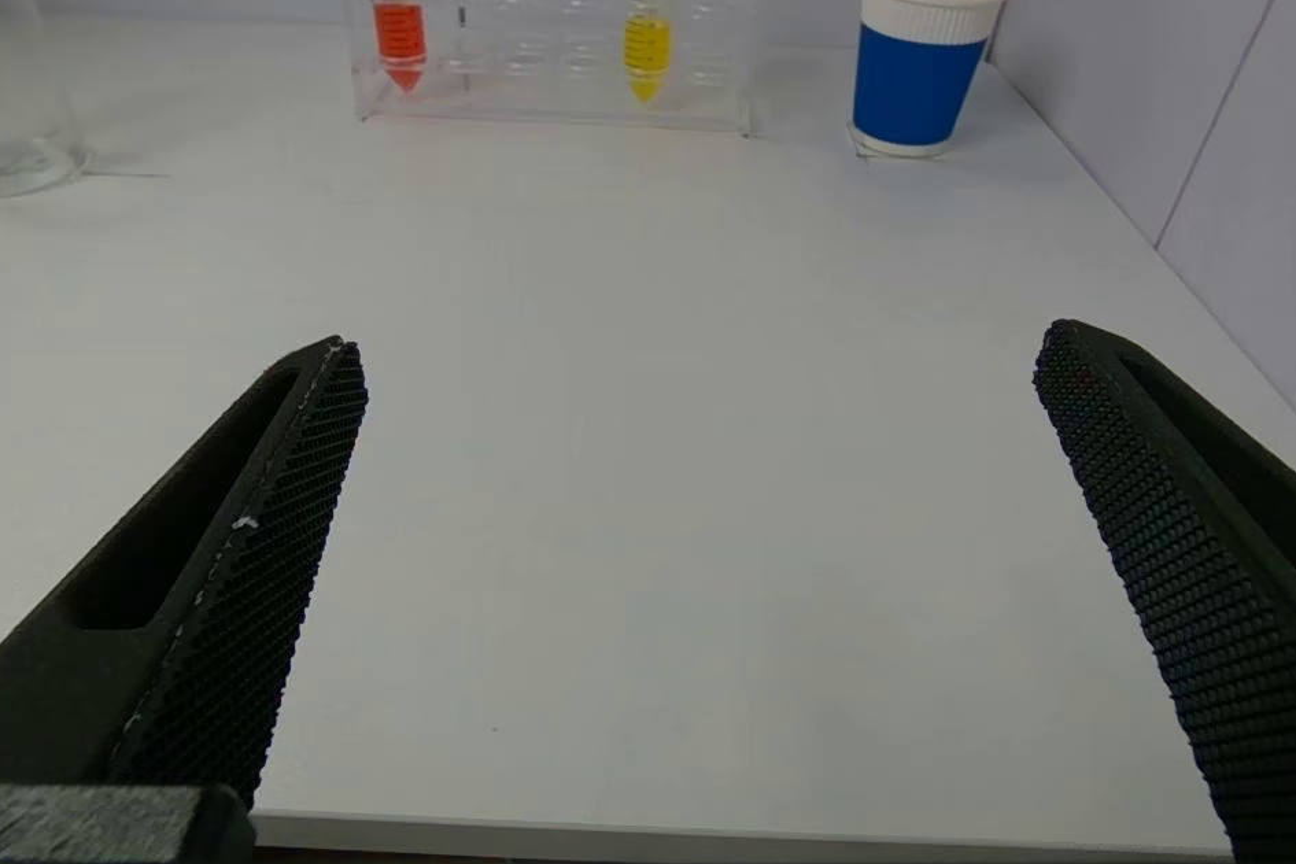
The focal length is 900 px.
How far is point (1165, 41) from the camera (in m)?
0.446
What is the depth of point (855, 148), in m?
0.525
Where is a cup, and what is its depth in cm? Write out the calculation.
Position in the image: (933, 3)
Endpoints: (858, 55), (977, 64)
Apparent span = √((977 − 858)² + (64 − 55)²) = 119 px
Physical span ≈ 6.3 cm
Depth = focal length × physical span / apparent span = 900 × 6.3 / 119 = 47.6 cm
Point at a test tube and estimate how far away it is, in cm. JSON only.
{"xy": [397, 3], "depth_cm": 51.4}
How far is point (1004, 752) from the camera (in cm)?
22.7
